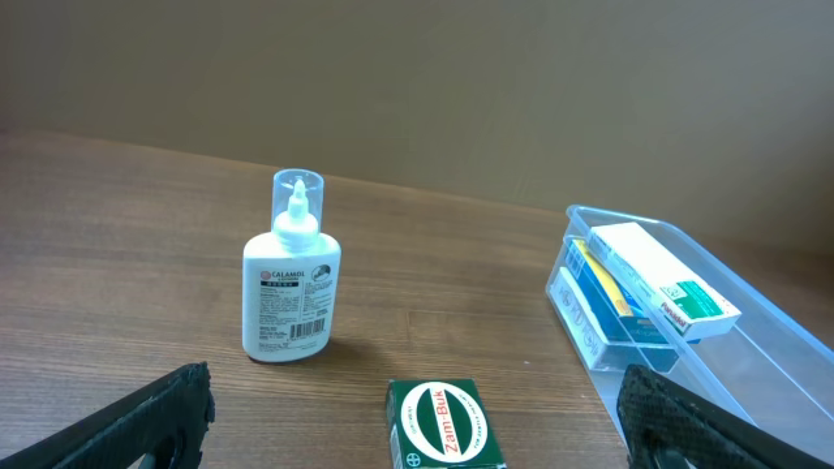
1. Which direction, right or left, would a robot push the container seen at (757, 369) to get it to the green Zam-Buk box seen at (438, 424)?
Left.
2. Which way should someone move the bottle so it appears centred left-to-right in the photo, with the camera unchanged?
Right.
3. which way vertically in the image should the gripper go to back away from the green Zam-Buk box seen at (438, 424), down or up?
Up.
